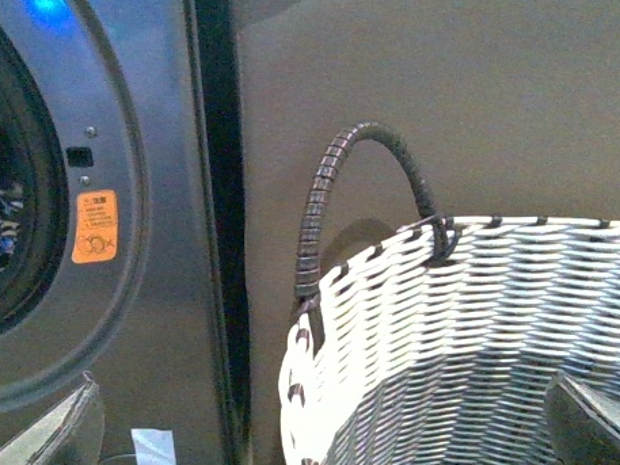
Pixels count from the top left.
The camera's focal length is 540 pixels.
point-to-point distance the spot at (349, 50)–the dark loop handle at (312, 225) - 160 mm
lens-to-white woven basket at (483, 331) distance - 438 mm
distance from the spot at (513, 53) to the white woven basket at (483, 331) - 207 mm
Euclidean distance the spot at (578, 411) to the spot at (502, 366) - 396 mm
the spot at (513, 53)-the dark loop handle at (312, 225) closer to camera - the dark loop handle at (312, 225)
